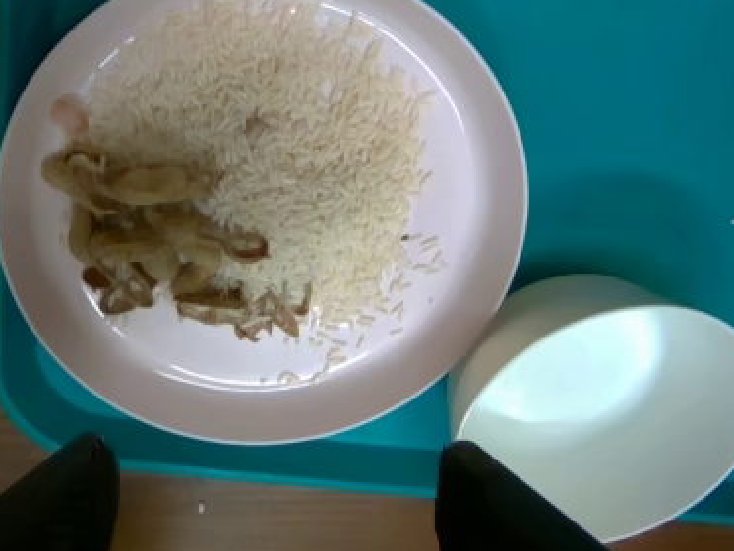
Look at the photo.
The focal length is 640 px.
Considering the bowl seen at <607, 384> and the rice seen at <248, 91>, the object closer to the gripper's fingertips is the rice.
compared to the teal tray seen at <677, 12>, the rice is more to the left in this shot.
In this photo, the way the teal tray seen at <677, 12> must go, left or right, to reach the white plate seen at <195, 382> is left.
